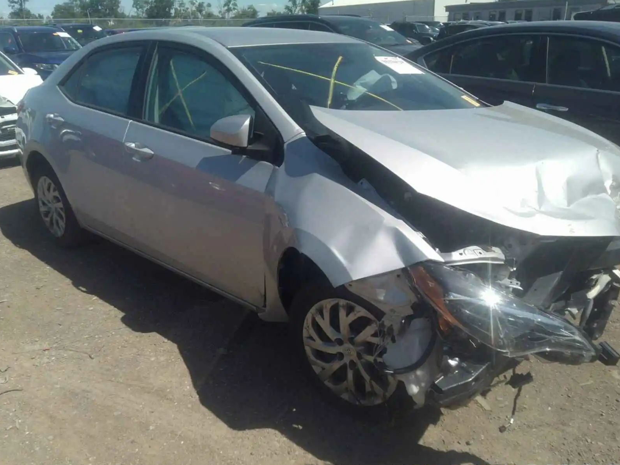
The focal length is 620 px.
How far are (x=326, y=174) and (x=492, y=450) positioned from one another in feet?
4.93

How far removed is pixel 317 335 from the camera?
3006 mm

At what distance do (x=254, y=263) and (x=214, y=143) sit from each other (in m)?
0.74

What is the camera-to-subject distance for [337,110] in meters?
3.30

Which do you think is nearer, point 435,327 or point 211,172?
point 435,327

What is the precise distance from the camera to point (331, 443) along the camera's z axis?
2.89 metres

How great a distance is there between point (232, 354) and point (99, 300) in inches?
48.3

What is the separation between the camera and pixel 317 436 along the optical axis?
2.94 m

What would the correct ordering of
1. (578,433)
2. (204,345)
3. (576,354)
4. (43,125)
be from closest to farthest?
(576,354)
(578,433)
(204,345)
(43,125)

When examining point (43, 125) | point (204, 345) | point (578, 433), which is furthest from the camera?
point (43, 125)

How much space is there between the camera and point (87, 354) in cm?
363

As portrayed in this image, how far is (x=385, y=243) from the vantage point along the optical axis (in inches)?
102

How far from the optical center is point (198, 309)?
4.16 m

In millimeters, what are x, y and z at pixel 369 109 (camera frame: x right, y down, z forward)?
(343, -710, 3554)

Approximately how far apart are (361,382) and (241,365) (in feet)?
2.84

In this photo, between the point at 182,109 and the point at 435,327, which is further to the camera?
the point at 182,109

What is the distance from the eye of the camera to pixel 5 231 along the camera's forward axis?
18.5ft

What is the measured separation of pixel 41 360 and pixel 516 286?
8.76ft

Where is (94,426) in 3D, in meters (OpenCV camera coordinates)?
(-1.05, 0.95, 3.03)

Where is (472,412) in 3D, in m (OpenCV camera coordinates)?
(0.83, 0.92, 3.14)

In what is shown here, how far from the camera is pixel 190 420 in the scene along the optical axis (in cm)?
306

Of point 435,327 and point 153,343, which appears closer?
point 435,327

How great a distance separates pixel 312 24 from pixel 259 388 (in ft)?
30.4
